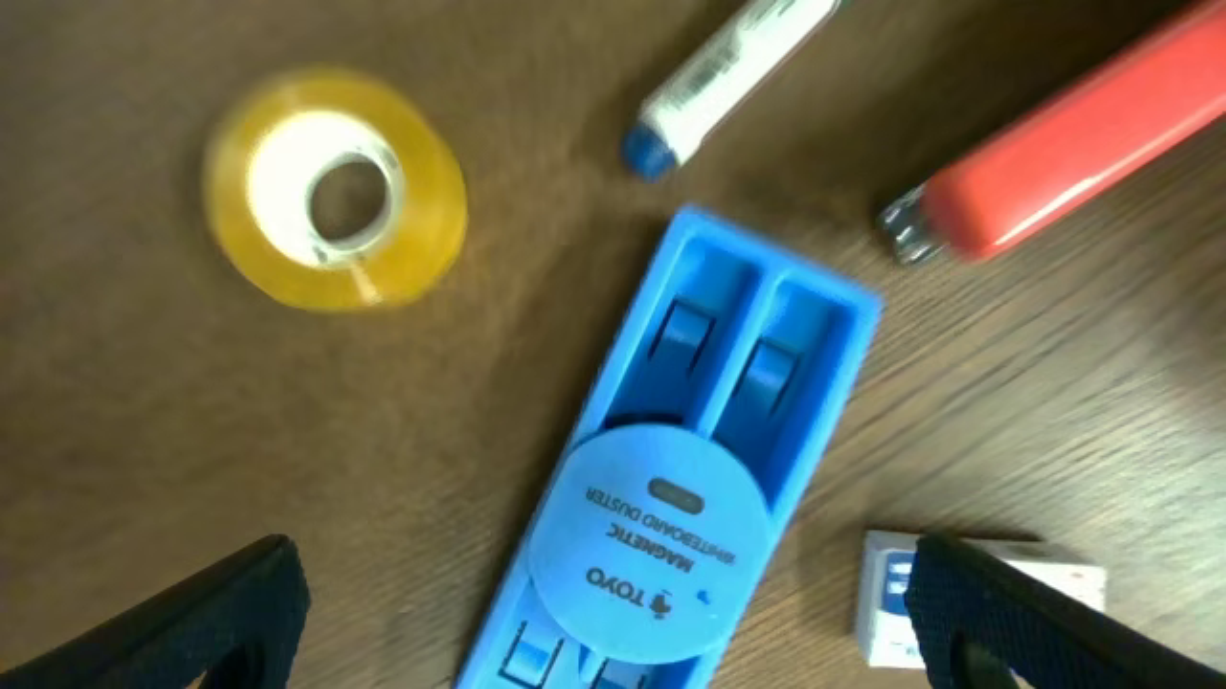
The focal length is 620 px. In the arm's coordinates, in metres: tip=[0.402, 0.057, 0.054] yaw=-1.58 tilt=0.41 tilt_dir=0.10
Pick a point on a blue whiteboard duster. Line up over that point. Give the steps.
Blue whiteboard duster: pixel (690, 481)
Where the gripper would land: (618, 491)
Offset right in the image ≈ 0.015 m
Offset up in the image ≈ 0.002 m
Image right, in the arm's axes = (cos(yaw), sin(yaw)) = (cos(-1.58), sin(-1.58)) = (-0.009, -1.000)
Image up, in the arm's axes = (-sin(yaw), cos(yaw)) = (1.000, -0.009)
Move = offset right × image right + offset up × image up = 0.015 × (-0.009, -1.000) + 0.002 × (1.000, -0.009) = (0.002, -0.015) m
Target = tip + move = (0.402, 0.057) + (0.002, -0.015) = (0.404, 0.042) m
Distance to move = √(0.002² + (-0.015)²) = 0.015 m
Lined up before moving (within 0.02 m)? 0.015 < 0.02, so yes
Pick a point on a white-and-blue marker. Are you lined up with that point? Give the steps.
White-and-blue marker: pixel (738, 67)
Where the gripper would land: (618, 491)
Offset right in the image ≈ 0.025 m
Offset up in the image ≈ 0.095 m
Image right, in the arm's axes = (cos(yaw), sin(yaw)) = (cos(-1.58), sin(-1.58)) = (-0.009, -1.000)
Image up, in the arm's axes = (-sin(yaw), cos(yaw)) = (1.000, -0.009)
Move = offset right × image right + offset up × image up = 0.025 × (-0.009, -1.000) + 0.095 × (1.000, -0.009) = (0.095, -0.026) m
Target = tip + move = (0.402, 0.057) + (0.095, -0.026) = (0.497, 0.031) m
Distance to move = √(0.095² + (-0.026)²) = 0.098 m
Lined up (within 0.02 m)? 0.098 ≥ 0.02, so no
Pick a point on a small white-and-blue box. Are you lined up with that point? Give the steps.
Small white-and-blue box: pixel (891, 628)
Where the gripper would land: (618, 491)
Offset right in the image ≈ 0.065 m
Offset up in the image ≈ -0.035 m
Image right, in the arm's axes = (cos(yaw), sin(yaw)) = (cos(-1.58), sin(-1.58)) = (-0.009, -1.000)
Image up, in the arm's axes = (-sin(yaw), cos(yaw)) = (1.000, -0.009)
Move = offset right × image right + offset up × image up = 0.065 × (-0.009, -1.000) + (-0.035) × (1.000, -0.009) = (-0.036, -0.065) m
Target = tip + move = (0.402, 0.057) + (-0.036, -0.065) = (0.366, -0.008) m
Distance to move = √((-0.036)² + (-0.065)²) = 0.074 m
Lined up (within 0.02 m)? 0.074 ≥ 0.02, so no
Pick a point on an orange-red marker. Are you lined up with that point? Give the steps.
Orange-red marker: pixel (1073, 142)
Where the gripper would land: (618, 491)
Offset right in the image ≈ 0.086 m
Offset up in the image ≈ 0.073 m
Image right, in the arm's axes = (cos(yaw), sin(yaw)) = (cos(-1.58), sin(-1.58)) = (-0.009, -1.000)
Image up, in the arm's axes = (-sin(yaw), cos(yaw)) = (1.000, -0.009)
Move = offset right × image right + offset up × image up = 0.086 × (-0.009, -1.000) + 0.073 × (1.000, -0.009) = (0.072, -0.087) m
Target = tip + move = (0.402, 0.057) + (0.072, -0.087) = (0.474, -0.030) m
Distance to move = √(0.072² + (-0.087)²) = 0.113 m
Lined up (within 0.02 m)? 0.113 ≥ 0.02, so no
